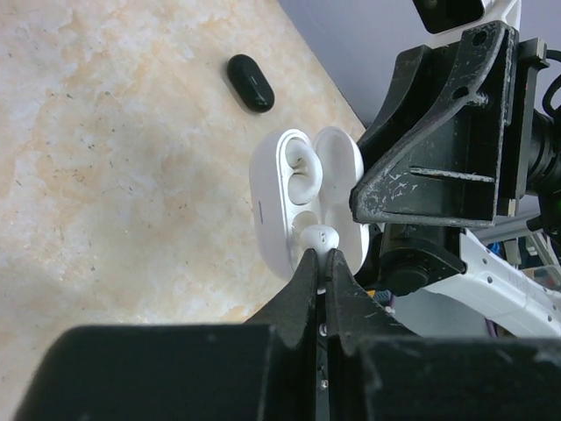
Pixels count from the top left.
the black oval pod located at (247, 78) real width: 36 millimetres
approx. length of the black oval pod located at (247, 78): 66 millimetres
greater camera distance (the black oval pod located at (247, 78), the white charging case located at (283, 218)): The black oval pod
